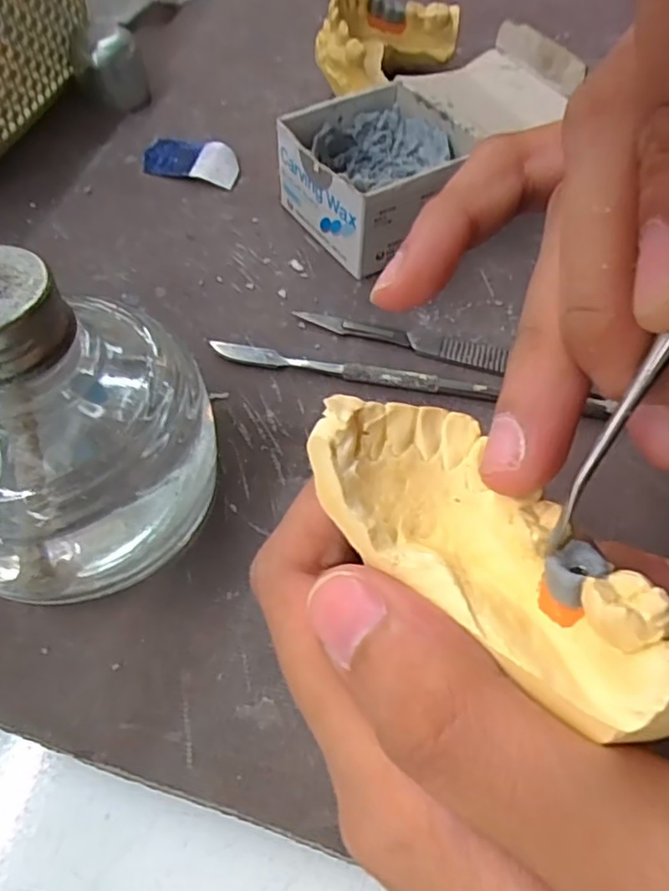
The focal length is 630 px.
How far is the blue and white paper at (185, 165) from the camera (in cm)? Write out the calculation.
Edge pixels: (144, 151), (240, 170)
Actual size ≈ 4.1 cm
Size in pixels = √((240 - 144)² + (170 - 151)²) = 98 px
Depth = focal length × actual size / size in pixels = 630 × 4.1 / 98 = 26.4 cm
